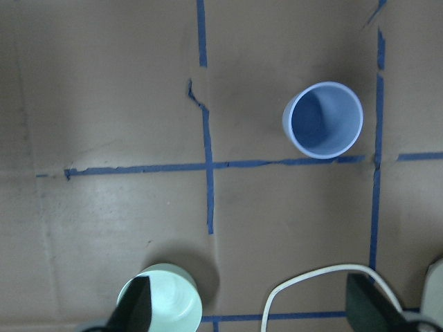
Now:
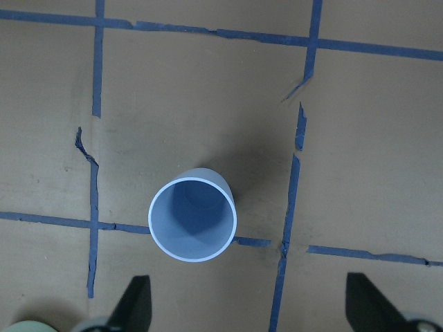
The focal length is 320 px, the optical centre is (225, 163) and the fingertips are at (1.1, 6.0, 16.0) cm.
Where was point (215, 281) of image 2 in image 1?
[320, 200]
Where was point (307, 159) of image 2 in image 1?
[389, 76]
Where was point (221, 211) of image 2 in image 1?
[320, 135]
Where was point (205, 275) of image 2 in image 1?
[311, 196]
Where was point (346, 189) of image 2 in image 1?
[425, 99]
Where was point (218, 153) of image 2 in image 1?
[312, 83]
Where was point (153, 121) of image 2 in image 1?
[253, 63]
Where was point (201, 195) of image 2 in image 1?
[301, 123]
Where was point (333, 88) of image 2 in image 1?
[405, 10]
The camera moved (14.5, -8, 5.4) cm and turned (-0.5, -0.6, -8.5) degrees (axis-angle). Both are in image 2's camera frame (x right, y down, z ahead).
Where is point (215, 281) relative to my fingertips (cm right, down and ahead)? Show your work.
In image 1: (320, 200)
Lens distortion: small
With the camera's turn undone = (320, 200) rotated by (0.5, 0.6, 8.5) degrees = (317, 211)
Parallax in x = 317 - 215 = 102 px
Pixels from centre = 317 - 225 = 92 px
Depth = (focal length * move right - pixels from centre * move ahead) / parallax = (320 * 14.5 - 92 * 5.4) / 102 = (4640 - 496.8) / 102 = 4143.2 / 102 = 40.6 cm
Right of the camera = (x - centre x) * depth / focal length = (215 - 225) * 40.6 / 320 = -1.3 cm
Down from the camera = (y - centre y) * depth / focal length = (281 - 163) * 40.6 / 320 = 15.0 cm
Offset = (right, down, depth) - fingertips = (-1.3, 15.0, 40.6) - (1.1, 6.0, 16.0) = (-2.4, 9.0, 24.6) cm
Between the fingers? no
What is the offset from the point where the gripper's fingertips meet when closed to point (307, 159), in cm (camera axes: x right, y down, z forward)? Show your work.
In image 1: (389, 76)
Lens distortion: small
With the camera's turn undone = (389, 76) rotated by (0.5, 0.6, 8.5) degrees = (405, 98)
Parallax in x = 405 - 307 = 98 px
Pixels from centre = 405 - 225 = 180 px
Depth = (focal length * move right - pixels from centre * move ahead) / parallax = (320 * 14.5 - 180 * 5.4) / 98 = (4640 - 972) / 98 = 3668 / 98 = 37.4 cm
Right of the camera = (x - centre x) * depth / focal length = (307 - 225) * 37.4 / 320 = 9.6 cm
Down from the camera = (y - centre y) * depth / focal length = (159 - 163) * 37.4 / 320 = -0.5 cm
Offset = (right, down, depth) - fingertips = (9.6, -0.5, 37.4) - (1.1, 6.0, 16.0) = (8.5, -6.5, 21.4) cm
Between the fingers? no
